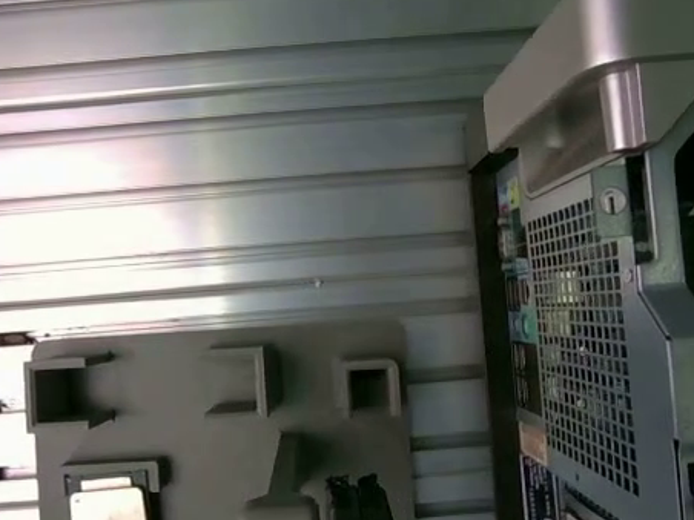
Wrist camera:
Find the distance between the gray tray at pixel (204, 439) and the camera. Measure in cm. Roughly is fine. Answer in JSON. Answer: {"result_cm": 34}
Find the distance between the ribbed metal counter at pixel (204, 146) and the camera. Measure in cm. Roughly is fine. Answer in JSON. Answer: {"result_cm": 36}
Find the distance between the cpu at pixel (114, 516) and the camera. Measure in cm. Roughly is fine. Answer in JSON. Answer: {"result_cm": 32}
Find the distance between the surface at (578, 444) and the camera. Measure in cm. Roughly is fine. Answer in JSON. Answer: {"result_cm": 27}
